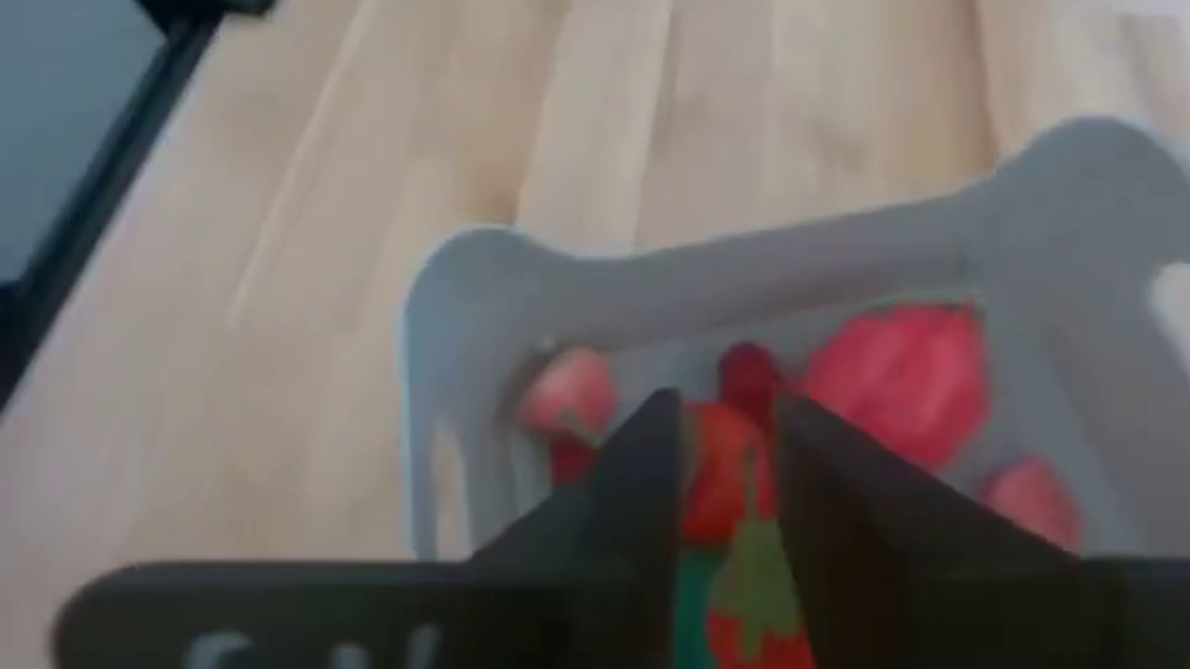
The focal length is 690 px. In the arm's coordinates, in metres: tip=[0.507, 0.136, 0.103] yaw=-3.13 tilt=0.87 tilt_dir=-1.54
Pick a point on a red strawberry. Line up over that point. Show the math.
Red strawberry: at (1024, 492)
Going straight down, the gripper lands at: (720, 506)
Gap right in the picture ~ 0.089 m
Gap up in the picture ~ 0.008 m
Picture right, in the arm's axes = (cos(yaw), sin(yaw)) = (cos(-3.13), sin(-3.13)) = (-1.000, -0.012)
Picture up, in the arm's axes = (-sin(yaw), cos(yaw)) = (0.012, -1.000)
Move = gap right * picture right + gap up * picture up = 0.089 * (-1.000, -0.012) + 0.008 * (0.012, -1.000) = (-0.089, -0.009) m
New position = tip + move = (0.507, 0.136) + (-0.089, -0.009) = (0.418, 0.127) m
Length of the move = sqrt((-0.089)**2 + (-0.009)**2) = 0.089 m
Lined up already (within 0.02 m)? 0.089 >= 0.02, so no
